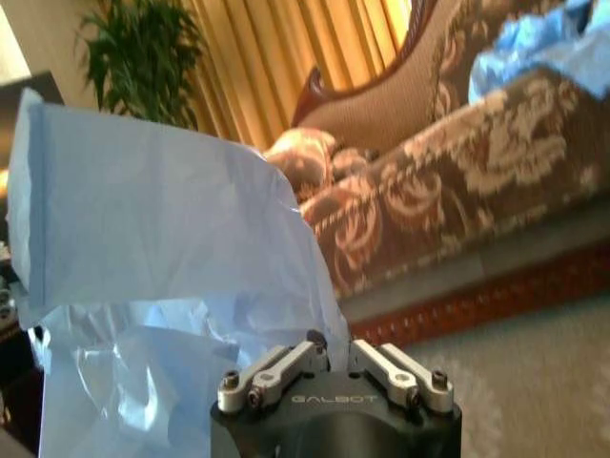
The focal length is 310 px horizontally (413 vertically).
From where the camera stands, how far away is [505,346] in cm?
81.5

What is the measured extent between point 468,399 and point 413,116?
105.4cm

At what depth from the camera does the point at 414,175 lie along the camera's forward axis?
0.74m

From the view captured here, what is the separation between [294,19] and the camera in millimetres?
2401

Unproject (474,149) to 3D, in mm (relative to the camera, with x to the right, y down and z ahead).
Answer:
(366, -141, 679)

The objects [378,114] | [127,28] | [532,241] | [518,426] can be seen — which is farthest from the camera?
[127,28]

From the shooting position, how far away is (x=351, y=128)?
1630 millimetres

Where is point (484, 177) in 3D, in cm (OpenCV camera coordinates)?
(38.5, -9.3, 67.1)

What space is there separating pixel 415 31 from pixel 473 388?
4.384 feet

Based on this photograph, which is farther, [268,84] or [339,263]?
[268,84]

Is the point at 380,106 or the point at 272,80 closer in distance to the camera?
the point at 380,106

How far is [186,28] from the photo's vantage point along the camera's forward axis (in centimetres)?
211.7

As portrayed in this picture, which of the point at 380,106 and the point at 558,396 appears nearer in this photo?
the point at 558,396

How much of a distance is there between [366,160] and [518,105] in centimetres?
82.0

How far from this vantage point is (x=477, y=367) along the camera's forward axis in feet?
2.66

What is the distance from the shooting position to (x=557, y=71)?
2.074ft

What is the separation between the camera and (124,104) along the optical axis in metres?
1.96

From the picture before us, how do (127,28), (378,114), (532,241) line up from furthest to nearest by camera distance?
(127,28), (378,114), (532,241)

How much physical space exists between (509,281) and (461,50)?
75.1 centimetres

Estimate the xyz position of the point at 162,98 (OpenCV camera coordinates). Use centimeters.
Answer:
(-93.1, -65.3, 197.3)

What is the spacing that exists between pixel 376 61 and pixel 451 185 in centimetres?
176.5

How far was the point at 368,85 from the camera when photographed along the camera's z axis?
64.73 inches

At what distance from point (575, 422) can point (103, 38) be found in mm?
2362
